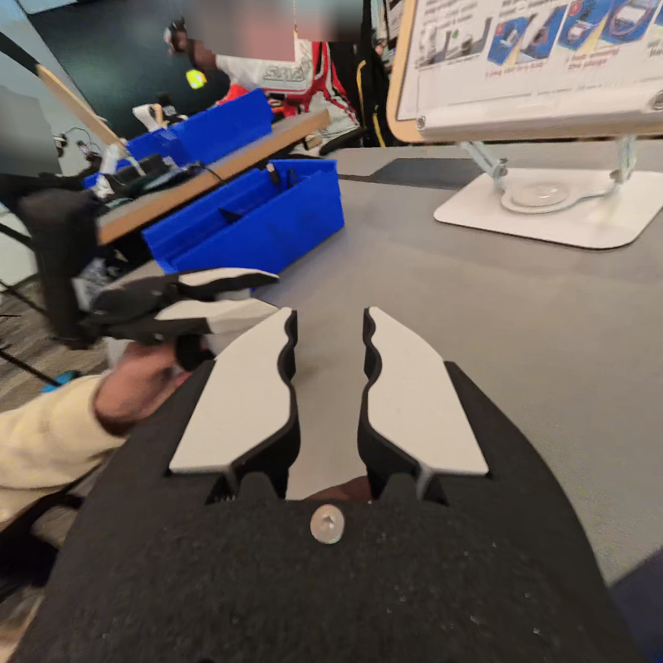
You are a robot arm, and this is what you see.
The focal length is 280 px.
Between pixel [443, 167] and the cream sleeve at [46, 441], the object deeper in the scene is pixel [443, 167].
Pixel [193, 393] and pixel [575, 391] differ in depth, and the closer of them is pixel [193, 393].
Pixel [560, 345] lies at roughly 23 centimetres from the camera.
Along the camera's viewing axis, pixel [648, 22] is 19 centimetres out.
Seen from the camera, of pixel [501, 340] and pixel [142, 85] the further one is pixel [142, 85].
